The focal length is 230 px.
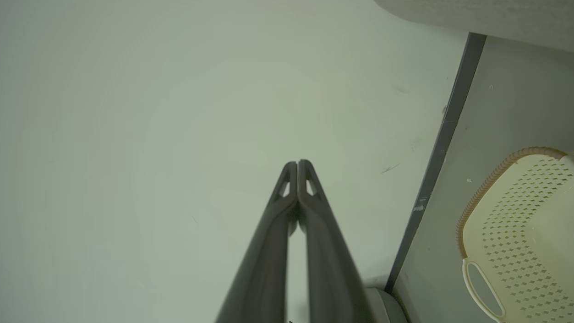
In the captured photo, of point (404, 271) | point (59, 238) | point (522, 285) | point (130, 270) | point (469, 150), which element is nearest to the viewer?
point (522, 285)

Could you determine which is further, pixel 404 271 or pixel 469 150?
pixel 404 271

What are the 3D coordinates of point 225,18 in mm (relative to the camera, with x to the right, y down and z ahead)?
(-115, -270, 418)

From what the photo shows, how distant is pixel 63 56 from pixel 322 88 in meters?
0.532

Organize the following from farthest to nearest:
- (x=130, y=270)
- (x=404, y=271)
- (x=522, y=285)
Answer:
(x=404, y=271) > (x=130, y=270) > (x=522, y=285)

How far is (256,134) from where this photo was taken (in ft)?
1.882

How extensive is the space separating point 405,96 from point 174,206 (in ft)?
2.329

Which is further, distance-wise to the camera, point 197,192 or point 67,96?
point 197,192

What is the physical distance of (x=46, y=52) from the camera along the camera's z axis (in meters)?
0.409

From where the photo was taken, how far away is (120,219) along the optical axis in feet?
2.273

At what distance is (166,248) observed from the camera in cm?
79.8

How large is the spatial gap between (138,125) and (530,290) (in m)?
0.854

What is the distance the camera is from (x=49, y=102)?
466mm

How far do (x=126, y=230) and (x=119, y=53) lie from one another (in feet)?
1.838

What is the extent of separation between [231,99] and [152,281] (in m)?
0.880

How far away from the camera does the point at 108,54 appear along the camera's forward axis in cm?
42.8

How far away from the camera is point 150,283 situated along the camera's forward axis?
3.042 ft

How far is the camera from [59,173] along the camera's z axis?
57.1cm

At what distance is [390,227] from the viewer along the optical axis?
87.0 cm

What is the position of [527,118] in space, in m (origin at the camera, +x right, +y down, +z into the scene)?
(0.464, -0.083, 0.414)

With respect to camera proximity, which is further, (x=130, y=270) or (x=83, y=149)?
(x=130, y=270)

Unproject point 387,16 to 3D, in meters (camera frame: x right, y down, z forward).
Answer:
(0.199, -0.288, 0.438)

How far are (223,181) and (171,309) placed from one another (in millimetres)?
889
